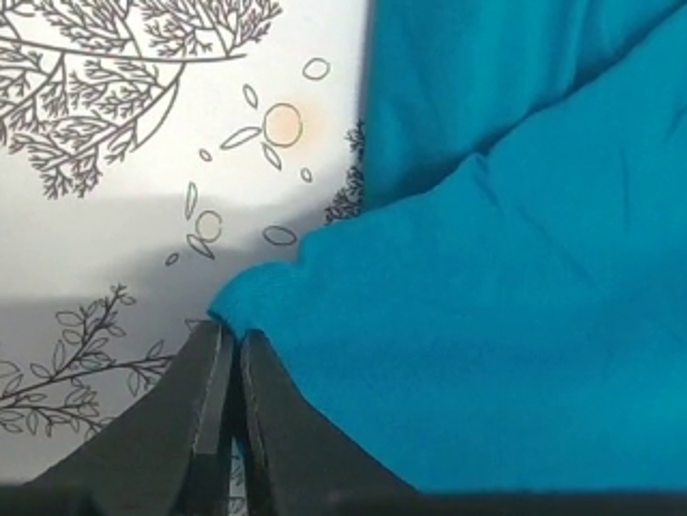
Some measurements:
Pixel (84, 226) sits 5.9 in from the camera.
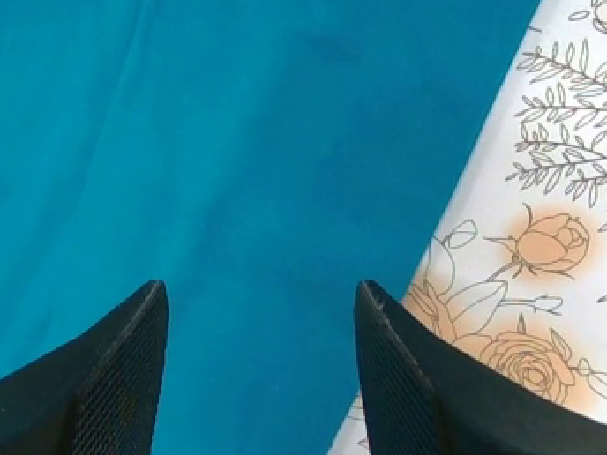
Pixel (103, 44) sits 9.1 in from the camera.
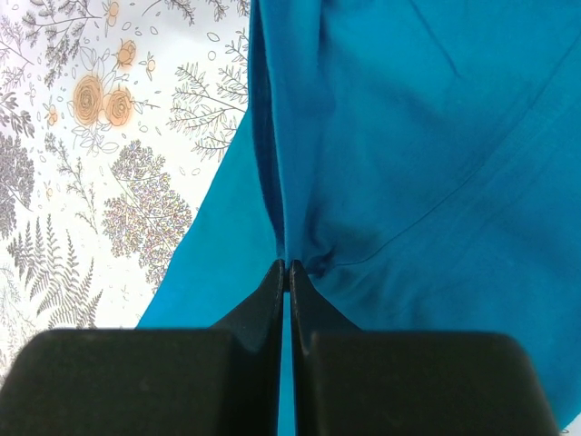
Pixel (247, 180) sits 8.0 in from the camera.
